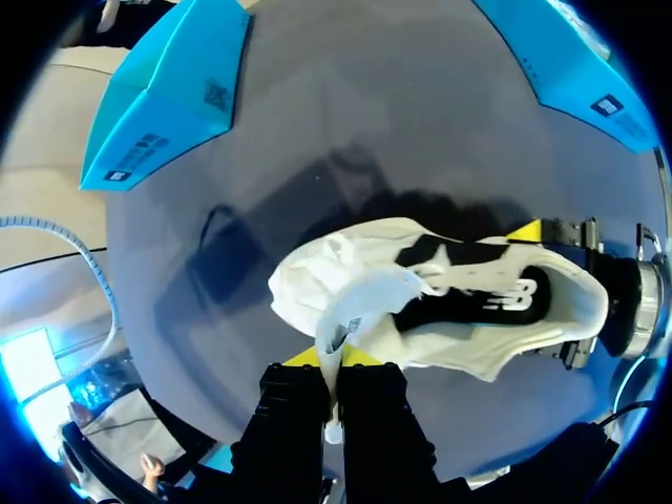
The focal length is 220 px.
From where the picture was taken, the point at (264, 107) is about 223 millimetres away.
The image puts the point at (244, 140) at a depth of 235 millimetres.
The point at (268, 160) is at a depth of 230 millimetres.
Straight-line distance, the point at (264, 107) to the point at (475, 114): 247 millimetres.
The estimated distance from the point at (172, 274) to the point at (244, 140) is 245 millimetres.
In this photo, of the point at (483, 168) and the point at (172, 274), the one closer to the camera is the point at (483, 168).
